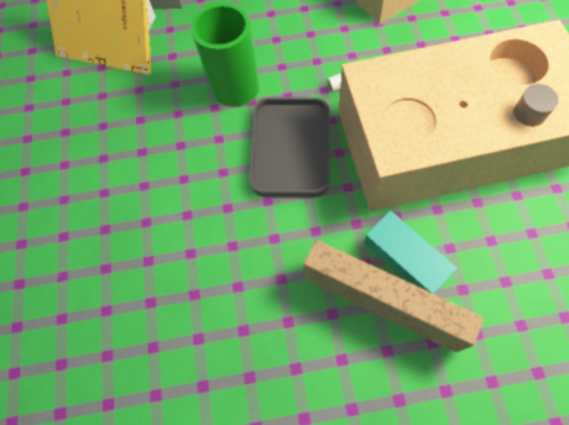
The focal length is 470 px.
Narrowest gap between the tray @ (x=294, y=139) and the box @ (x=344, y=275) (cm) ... 6 cm
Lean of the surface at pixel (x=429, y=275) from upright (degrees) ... 90 deg
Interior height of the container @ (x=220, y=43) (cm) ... 8 cm
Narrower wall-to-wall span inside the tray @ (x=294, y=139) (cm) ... 7 cm
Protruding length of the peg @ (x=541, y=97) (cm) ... 2 cm
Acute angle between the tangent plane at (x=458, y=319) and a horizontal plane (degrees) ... 0 deg
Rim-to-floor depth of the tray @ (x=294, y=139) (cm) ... 1 cm
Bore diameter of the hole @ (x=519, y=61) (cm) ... 5 cm
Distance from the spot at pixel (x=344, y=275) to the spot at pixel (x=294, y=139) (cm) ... 15 cm
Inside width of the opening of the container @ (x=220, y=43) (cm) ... 4 cm
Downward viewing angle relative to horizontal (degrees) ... 67 deg
